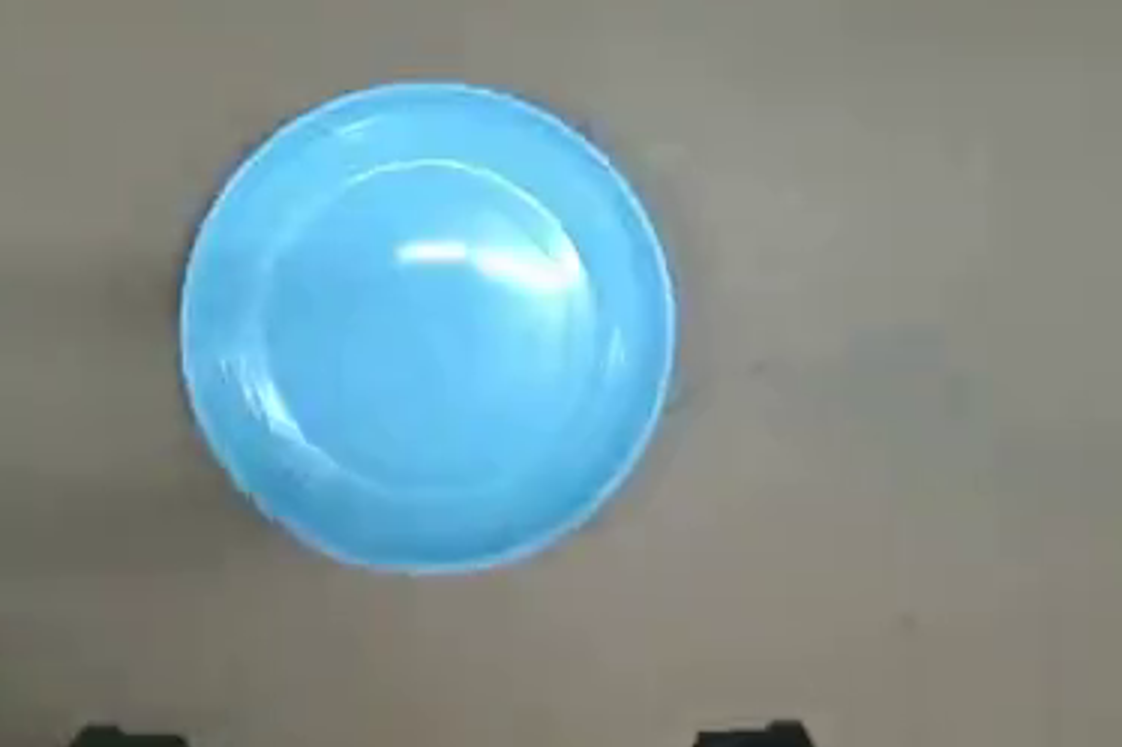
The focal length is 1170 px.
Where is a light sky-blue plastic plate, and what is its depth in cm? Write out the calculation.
Pixel: (430, 295)
Edges: (181, 328), (673, 328)
Size in the image = 673 − 181 = 492 px
Actual size ≈ 19.9 cm
Distance from the camera = focal length × actual size / size in the image = 1170 × 19.9 / 492 = 47.3 cm
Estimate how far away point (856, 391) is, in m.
0.51
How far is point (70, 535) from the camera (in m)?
0.49
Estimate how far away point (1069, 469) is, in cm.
52.5
